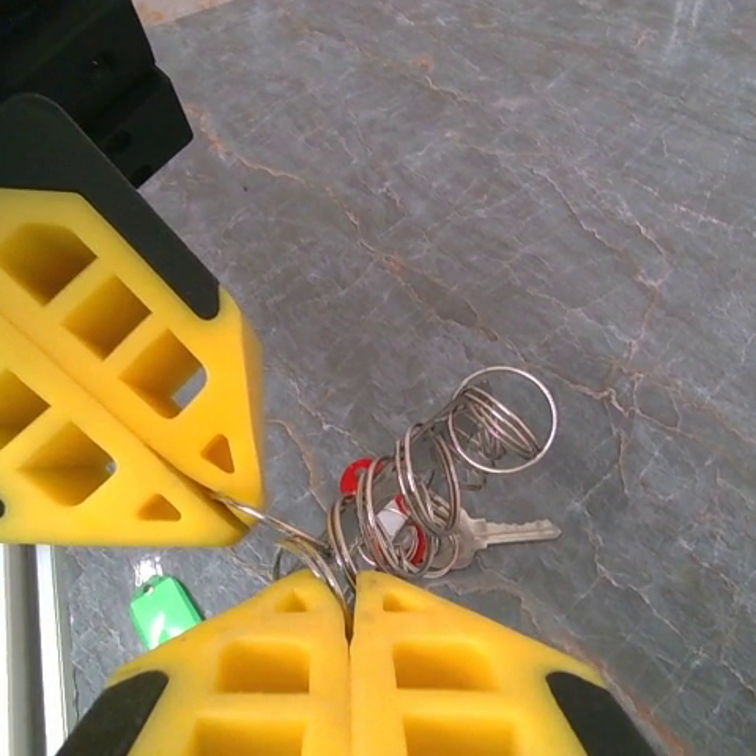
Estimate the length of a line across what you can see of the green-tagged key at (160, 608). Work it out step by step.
Physical size ≈ 2.3 cm
Edge pixels: (134, 623), (187, 593)
Apparent size = √((187 − 134)² + (623 − 593)²) = 61 px
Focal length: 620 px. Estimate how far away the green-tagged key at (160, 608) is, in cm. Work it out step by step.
Distance from the camera = focal length × physical size / apparent size = 620 × 2.3 / 61 = 23.4 cm
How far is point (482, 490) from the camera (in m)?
0.248
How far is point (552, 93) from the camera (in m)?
0.377
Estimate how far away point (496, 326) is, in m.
0.290
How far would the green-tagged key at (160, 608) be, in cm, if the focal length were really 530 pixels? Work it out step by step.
Distance from the camera = focal length × physical size / apparent size = 530 × 2.3 / 61 = 20.0 cm
